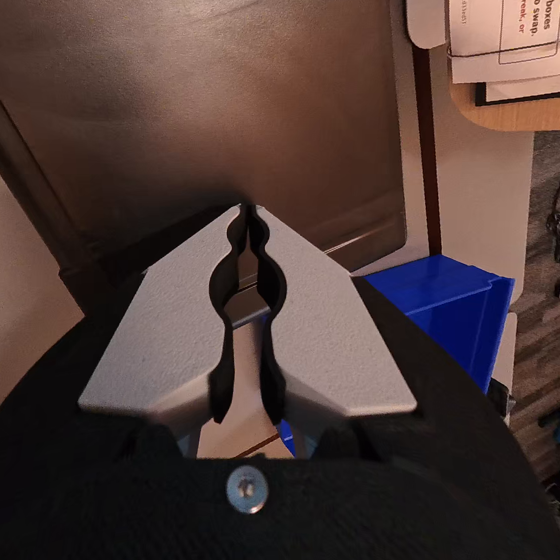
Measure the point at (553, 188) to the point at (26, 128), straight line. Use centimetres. 213 cm
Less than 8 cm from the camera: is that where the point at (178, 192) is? no
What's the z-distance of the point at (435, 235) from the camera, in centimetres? 52 cm
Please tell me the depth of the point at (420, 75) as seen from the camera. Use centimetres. 39 cm
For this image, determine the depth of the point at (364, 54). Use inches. 6 in
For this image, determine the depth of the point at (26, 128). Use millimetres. 106 mm
